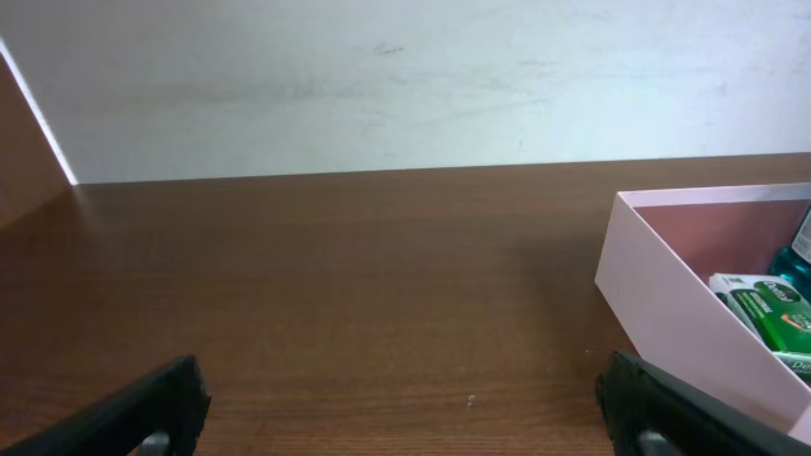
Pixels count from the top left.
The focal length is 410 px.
[request] Is it a move to the right to line the TCP up with the blue mouthwash bottle seen at (x=792, y=260)?
[reply] Yep
